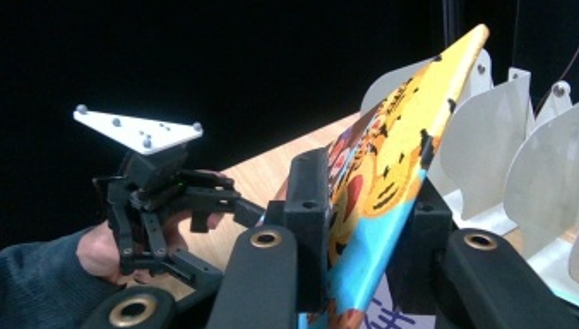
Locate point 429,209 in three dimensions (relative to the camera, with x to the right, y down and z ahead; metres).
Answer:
(0.030, 0.010, 0.078)

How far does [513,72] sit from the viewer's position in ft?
1.048

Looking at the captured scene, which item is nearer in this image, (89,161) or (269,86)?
(89,161)

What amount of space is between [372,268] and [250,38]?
115.1 centimetres

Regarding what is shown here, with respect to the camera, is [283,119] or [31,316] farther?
[283,119]

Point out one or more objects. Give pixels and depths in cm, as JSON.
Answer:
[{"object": "white divider rack", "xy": [554, 167], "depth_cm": 27.1}]

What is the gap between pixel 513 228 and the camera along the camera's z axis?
36.7cm

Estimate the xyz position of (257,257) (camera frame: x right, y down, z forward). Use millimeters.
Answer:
(-6, 17, 70)

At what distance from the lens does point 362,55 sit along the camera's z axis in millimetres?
1342

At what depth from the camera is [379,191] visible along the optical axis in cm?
8.8

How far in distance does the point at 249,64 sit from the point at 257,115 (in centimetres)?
17.0

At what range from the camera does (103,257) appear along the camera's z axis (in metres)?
0.340

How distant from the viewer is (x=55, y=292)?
35.2 cm

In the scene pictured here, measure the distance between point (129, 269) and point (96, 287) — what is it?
10.9 centimetres

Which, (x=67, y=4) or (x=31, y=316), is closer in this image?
(x=31, y=316)

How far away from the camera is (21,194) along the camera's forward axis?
1.050 metres

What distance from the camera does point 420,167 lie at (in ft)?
0.254

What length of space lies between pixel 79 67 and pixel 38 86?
10.5cm
